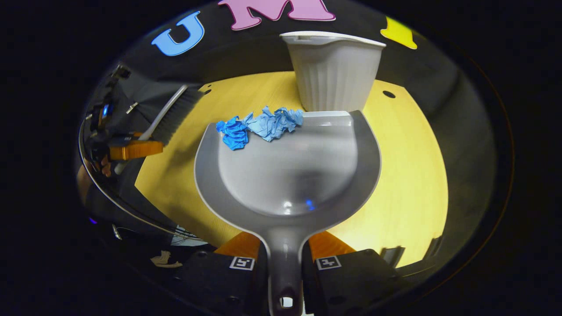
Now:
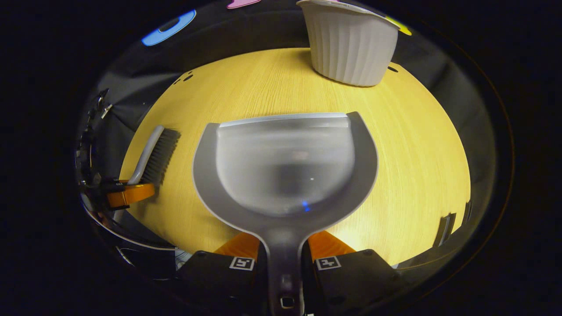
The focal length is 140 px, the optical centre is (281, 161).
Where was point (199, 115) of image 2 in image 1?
hidden
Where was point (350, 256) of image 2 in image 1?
on the gripper
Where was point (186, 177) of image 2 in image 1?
hidden
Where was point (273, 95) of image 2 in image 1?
hidden
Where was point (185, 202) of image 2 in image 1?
hidden
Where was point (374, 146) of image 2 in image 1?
moved
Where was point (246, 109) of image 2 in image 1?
hidden
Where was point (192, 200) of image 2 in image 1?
hidden
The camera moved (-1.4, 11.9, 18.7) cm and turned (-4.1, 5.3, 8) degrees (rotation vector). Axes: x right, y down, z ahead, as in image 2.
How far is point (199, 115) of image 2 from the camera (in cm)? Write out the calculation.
In image 1: hidden, so can't triangulate
Depth ≈ 24.0 cm
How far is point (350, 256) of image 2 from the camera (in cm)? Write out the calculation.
In image 1: it moves with the camera, so can't triangulate
Depth ≈ 5.8 cm
